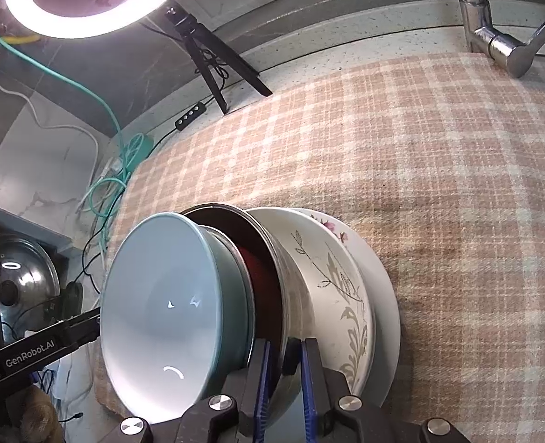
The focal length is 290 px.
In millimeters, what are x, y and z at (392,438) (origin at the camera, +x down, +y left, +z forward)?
(53, -30, 52)

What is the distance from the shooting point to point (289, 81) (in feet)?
1.39

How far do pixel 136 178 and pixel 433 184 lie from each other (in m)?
0.47

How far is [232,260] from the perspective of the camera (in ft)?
0.41

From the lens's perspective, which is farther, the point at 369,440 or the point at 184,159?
the point at 184,159

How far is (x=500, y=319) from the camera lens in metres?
0.14

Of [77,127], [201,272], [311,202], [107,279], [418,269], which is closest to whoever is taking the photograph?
[201,272]

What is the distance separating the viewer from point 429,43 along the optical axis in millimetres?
320

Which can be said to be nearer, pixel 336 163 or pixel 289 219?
pixel 289 219

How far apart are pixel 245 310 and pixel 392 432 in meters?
0.07

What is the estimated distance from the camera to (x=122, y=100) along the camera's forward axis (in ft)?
1.85

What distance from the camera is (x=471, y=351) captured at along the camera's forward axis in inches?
5.57

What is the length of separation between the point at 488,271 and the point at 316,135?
20.9 cm

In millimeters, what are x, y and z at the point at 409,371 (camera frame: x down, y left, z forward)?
(97, -93, 158)

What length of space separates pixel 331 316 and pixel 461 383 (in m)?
0.10

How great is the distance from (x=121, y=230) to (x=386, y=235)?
1.333 feet

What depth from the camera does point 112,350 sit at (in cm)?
14.3

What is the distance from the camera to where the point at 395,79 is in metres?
0.28

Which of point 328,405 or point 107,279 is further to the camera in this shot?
point 107,279

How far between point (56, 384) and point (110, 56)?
0.70 metres

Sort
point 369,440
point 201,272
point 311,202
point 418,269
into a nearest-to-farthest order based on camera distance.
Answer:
point 369,440
point 201,272
point 418,269
point 311,202

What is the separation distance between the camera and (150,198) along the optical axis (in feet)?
1.38

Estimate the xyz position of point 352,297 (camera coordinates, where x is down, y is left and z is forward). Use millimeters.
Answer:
(44, -47, 161)
